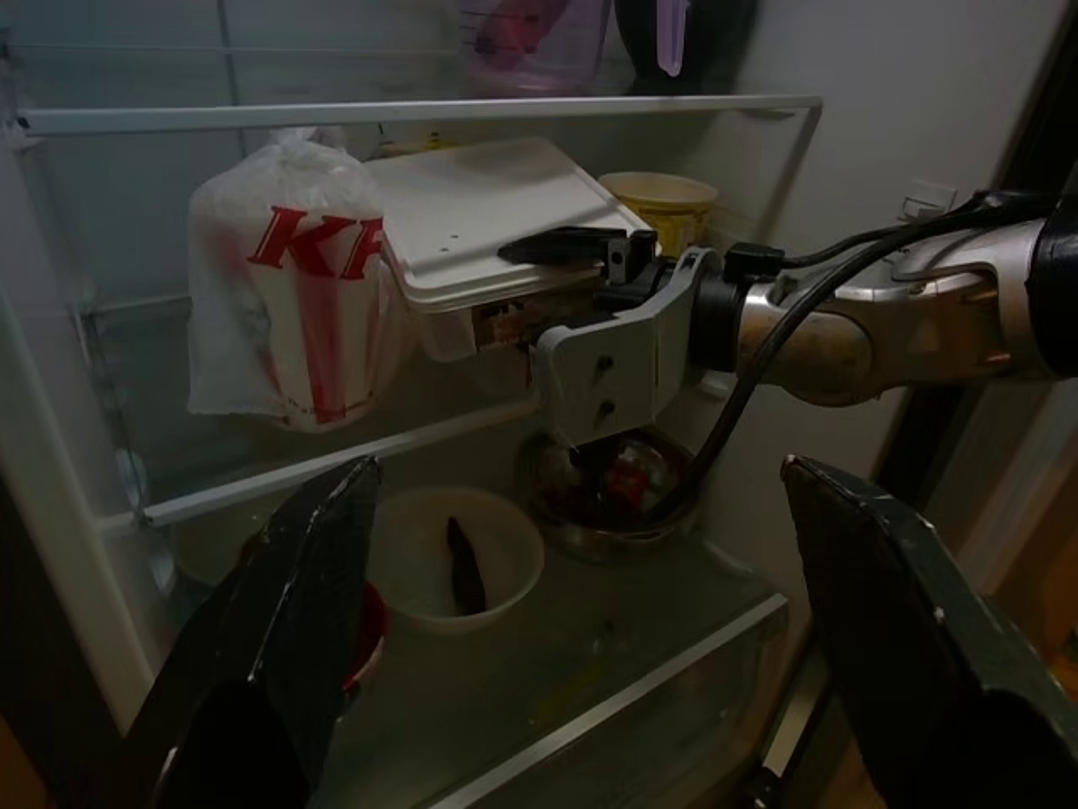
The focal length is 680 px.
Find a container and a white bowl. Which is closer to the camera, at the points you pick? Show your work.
Container: pixel (522, 46), depth: about 40.9 cm
White bowl: pixel (410, 565), depth: about 58.6 cm
Depths: 40.9 < 58.6
Closer to the camera: container
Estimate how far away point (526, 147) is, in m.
0.486
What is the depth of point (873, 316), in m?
0.264
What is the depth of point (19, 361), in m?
0.167
